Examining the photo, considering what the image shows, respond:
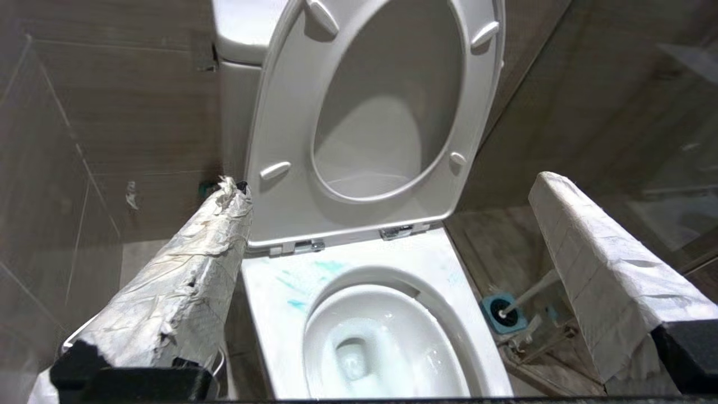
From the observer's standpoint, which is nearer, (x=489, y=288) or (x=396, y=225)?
(x=396, y=225)

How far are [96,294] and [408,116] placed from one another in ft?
2.492

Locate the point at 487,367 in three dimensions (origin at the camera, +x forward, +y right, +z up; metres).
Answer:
(0.598, 0.213, -0.264)

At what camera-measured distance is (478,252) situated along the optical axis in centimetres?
127.9

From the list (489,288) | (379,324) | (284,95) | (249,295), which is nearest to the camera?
(284,95)

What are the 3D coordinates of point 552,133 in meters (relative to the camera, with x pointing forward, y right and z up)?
(1.168, 0.624, 0.237)

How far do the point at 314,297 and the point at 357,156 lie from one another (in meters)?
0.241

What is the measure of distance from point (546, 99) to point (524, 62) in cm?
17.8

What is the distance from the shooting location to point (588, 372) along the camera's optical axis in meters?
1.077

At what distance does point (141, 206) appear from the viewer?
94.4cm

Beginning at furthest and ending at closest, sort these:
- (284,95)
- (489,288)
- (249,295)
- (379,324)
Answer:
(489,288) > (379,324) > (249,295) > (284,95)

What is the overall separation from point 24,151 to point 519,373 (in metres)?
1.212

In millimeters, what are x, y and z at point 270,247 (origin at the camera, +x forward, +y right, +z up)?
(615, -146, -67)

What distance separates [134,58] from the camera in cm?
66.3

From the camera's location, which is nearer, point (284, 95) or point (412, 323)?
point (284, 95)

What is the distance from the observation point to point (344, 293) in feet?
2.288

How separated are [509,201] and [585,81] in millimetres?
499

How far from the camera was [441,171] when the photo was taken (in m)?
0.647

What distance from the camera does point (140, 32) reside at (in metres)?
0.634

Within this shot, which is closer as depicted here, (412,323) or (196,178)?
(412,323)

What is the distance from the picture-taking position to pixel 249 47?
427 mm

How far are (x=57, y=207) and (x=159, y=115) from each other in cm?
25.7

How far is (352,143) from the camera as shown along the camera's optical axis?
55.6cm
